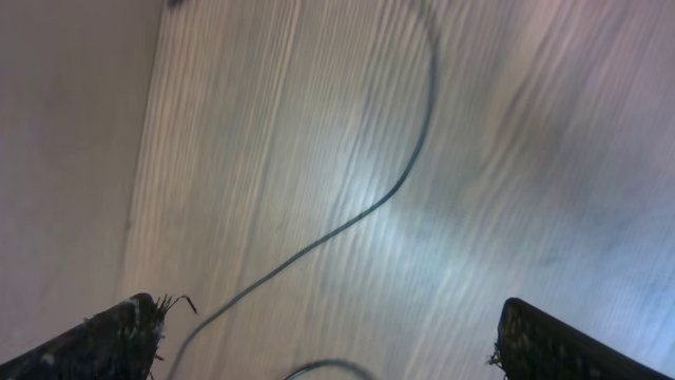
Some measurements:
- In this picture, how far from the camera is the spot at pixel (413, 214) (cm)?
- Approx. 33.2 cm
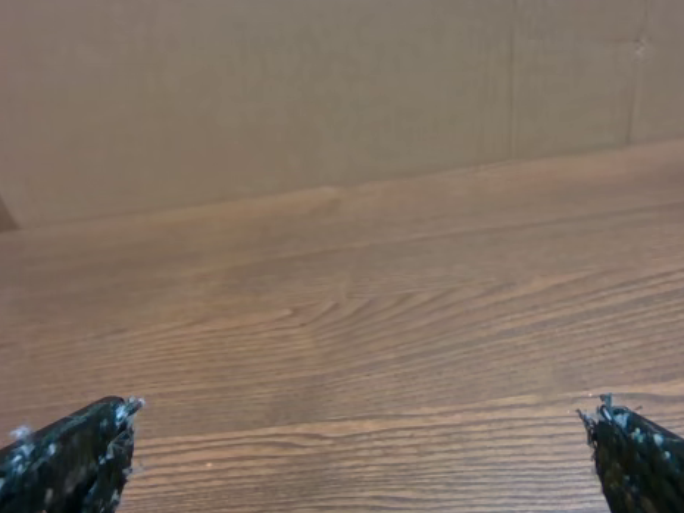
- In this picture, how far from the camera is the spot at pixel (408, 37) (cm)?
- Approx. 53.2 cm
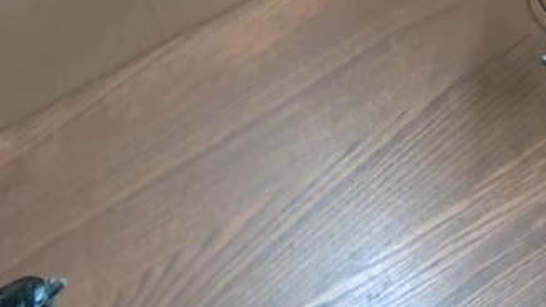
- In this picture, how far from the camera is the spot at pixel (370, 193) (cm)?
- Approx. 59.2 cm
